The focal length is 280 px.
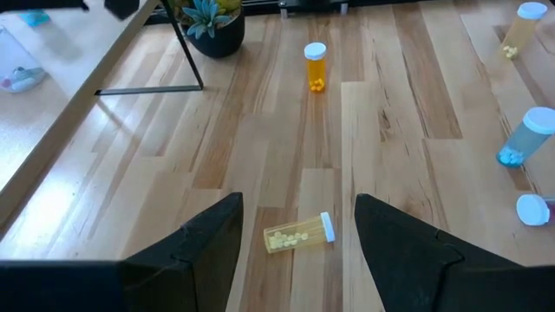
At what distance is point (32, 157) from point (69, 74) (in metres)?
0.087

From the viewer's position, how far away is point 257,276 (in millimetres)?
260

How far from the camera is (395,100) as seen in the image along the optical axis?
36.2 centimetres

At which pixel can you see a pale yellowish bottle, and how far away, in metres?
(298,234), 0.276 metres

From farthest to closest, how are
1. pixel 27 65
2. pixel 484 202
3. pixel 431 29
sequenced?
pixel 431 29, pixel 484 202, pixel 27 65

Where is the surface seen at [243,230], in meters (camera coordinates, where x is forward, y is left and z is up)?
(0.288, 0.037, -0.074)

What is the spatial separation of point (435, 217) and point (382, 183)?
0.058 metres

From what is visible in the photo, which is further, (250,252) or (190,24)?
(190,24)

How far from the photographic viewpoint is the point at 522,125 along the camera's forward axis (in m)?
0.252

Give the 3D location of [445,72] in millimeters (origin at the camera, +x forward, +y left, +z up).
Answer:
(378, -225, 117)

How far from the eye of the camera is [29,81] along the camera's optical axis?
22.8 centimetres

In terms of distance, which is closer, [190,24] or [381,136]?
[381,136]

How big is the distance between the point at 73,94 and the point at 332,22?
42.3cm

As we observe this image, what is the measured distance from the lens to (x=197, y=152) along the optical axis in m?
0.359

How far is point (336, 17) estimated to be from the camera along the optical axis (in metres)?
0.500

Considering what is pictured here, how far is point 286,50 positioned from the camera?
0.463 metres

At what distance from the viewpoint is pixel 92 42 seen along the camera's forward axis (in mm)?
262

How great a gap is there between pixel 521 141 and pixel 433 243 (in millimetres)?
273
